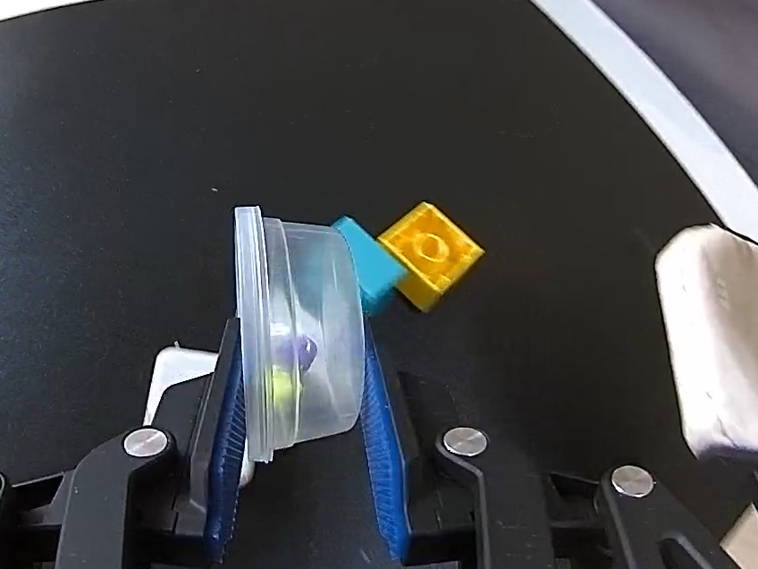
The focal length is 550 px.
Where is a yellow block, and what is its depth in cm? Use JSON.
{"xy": [433, 249], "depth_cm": 22.4}
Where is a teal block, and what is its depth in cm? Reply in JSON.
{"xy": [379, 269], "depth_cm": 20.2}
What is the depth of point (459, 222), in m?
0.262
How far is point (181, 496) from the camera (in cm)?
7.1
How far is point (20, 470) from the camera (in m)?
0.164
